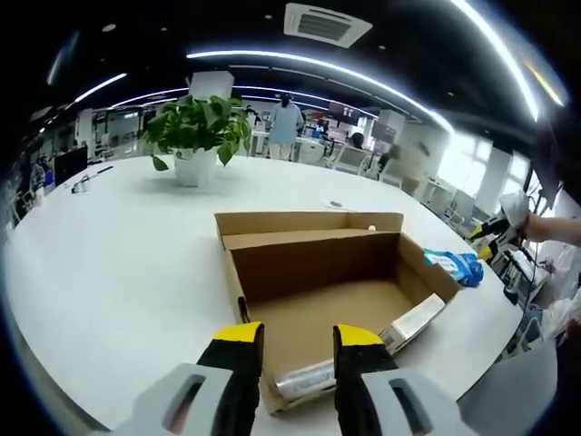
Q: Are the camera and the spot at (202, 319) more than 10 cm apart? Answer yes or no.
A: yes
Q: How far does the camera sit from the spot at (446, 261) (cm)? Round it. Tell me briefly.
A: 37 cm, roughly.
Q: Please tell me the depth of the spot at (448, 240) as seen from the camera. (Unit: cm) Round it. Tell me briefly.
A: Approximately 60 cm.
Q: In this picture, how far from the camera is the spot at (354, 292) (cm)? Round it. Tell me briefly.
A: 29 cm or so.
Q: depth of the spot at (235, 250)
(Unit: cm) Round it. Answer in a sentence.
A: That's 19 cm.
Q: How far into the scene is the spot at (442, 196), counting from the camera (cm)? Round it. Answer in a sentence.
A: It's roughly 322 cm from the lens.
